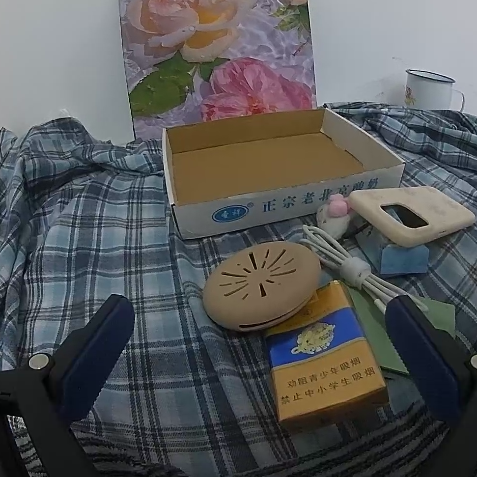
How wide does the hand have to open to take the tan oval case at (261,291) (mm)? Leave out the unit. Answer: 77
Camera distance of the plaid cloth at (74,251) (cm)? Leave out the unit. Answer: 24.3
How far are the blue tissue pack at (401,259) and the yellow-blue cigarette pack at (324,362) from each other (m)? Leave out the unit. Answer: 0.106
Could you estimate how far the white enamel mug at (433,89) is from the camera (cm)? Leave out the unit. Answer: 46.6
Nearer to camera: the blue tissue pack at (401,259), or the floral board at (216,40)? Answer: blue tissue pack
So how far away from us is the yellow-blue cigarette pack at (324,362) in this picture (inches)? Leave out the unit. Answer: 5.3
